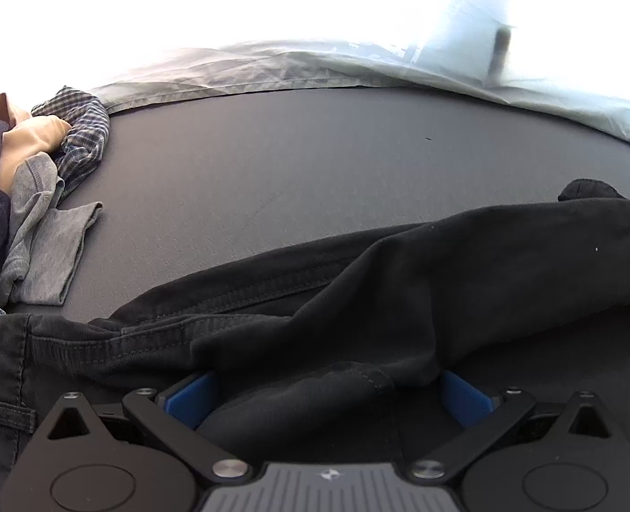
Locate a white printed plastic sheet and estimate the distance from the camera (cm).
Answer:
[329,63], 29.2 cm

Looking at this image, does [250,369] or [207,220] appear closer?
[250,369]

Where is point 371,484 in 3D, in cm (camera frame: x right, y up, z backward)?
(1.0, -4.2, -5.1)

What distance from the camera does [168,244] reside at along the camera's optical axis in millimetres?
212

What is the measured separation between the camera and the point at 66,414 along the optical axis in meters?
0.069

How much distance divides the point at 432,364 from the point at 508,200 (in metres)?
0.142

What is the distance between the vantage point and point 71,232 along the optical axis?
0.736 feet

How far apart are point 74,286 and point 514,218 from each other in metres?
0.281

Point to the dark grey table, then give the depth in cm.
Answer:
(283,167), 23.9 cm

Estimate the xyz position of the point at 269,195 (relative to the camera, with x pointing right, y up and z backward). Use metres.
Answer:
(-0.031, 0.042, -0.224)

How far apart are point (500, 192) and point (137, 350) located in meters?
0.236

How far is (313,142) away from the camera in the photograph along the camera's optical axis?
25.2 centimetres

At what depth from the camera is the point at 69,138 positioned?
0.290 meters

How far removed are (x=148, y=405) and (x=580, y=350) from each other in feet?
0.649

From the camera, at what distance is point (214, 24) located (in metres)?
0.274

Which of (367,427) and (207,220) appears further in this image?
(207,220)

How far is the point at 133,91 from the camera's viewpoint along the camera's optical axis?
340 mm

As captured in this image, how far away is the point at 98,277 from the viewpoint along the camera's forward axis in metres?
0.206

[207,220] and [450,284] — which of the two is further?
[207,220]
